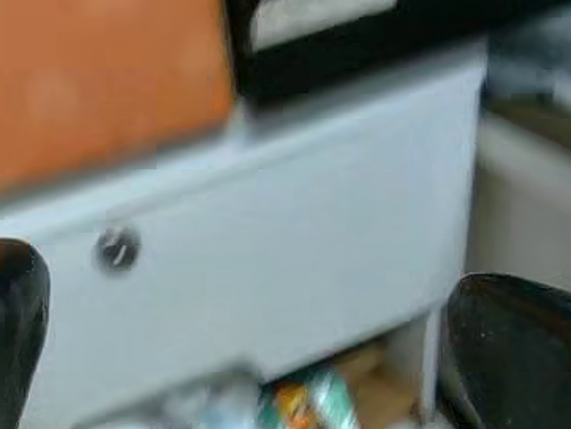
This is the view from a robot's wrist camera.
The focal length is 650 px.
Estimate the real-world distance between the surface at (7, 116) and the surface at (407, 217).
23.1 centimeters

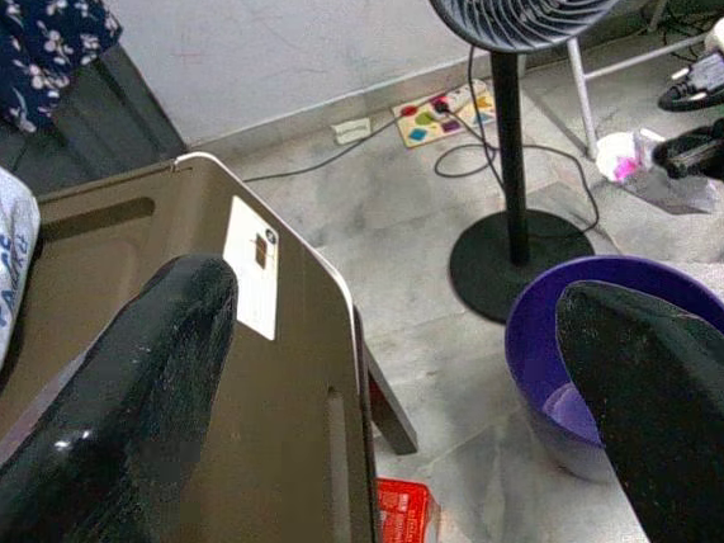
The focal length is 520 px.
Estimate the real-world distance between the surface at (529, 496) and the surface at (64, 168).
97.8 centimeters

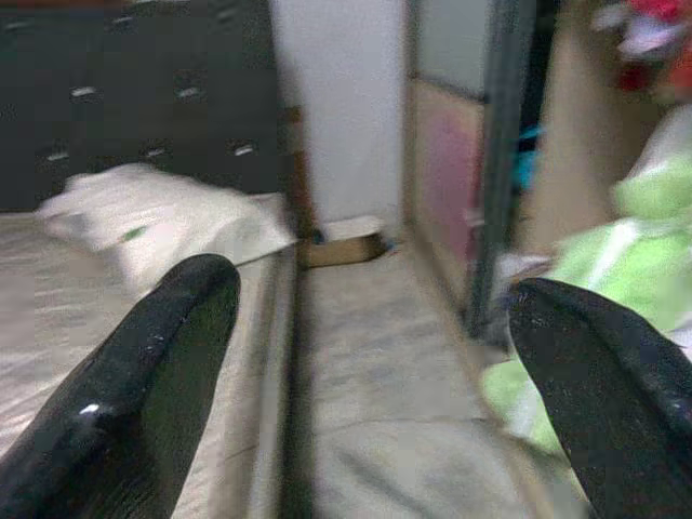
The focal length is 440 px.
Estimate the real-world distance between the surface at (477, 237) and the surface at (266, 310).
52.9 centimeters

